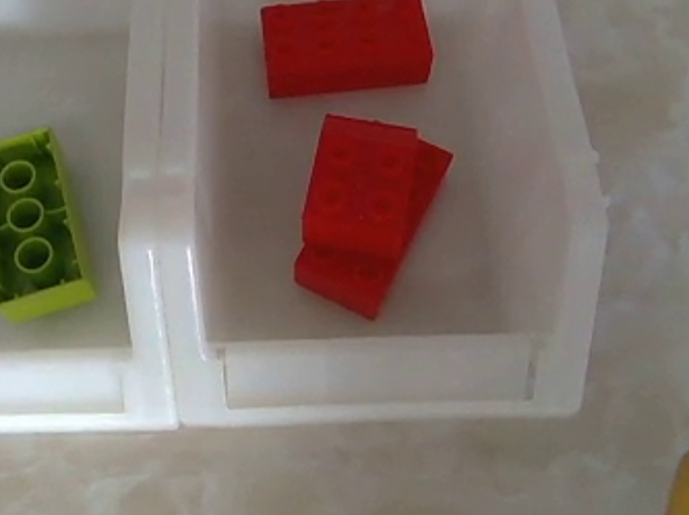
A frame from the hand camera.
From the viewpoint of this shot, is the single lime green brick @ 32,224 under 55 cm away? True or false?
True.
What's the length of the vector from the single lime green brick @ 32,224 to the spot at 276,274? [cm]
9.0 cm.
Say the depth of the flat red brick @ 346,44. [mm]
307 mm.
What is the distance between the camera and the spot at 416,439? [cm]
27.9 cm.
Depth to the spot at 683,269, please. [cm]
30.4 cm.
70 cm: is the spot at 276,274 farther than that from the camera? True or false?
False.
